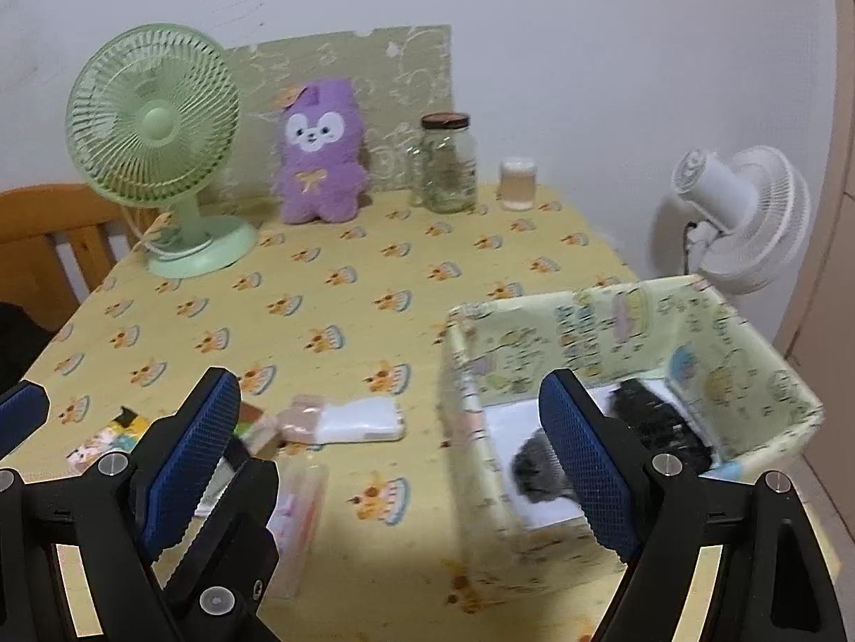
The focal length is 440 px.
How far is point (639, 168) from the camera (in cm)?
74.5
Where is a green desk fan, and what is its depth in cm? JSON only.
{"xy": [154, 101], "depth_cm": 40.1}
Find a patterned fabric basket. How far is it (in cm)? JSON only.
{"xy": [675, 331], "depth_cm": 27.5}
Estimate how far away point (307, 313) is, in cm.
44.6
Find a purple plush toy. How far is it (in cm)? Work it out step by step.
Location: (323, 178)
Edge pixels: (281, 151), (359, 150)
Apparent size = √((359 - 281)² + (151 - 150)²) = 78 px
True size ≈ 11.9 cm
Depth = focal length · true size / apparent size = 440 · 11.9 / 78 = 67.1 cm
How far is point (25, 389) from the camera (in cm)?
11.4
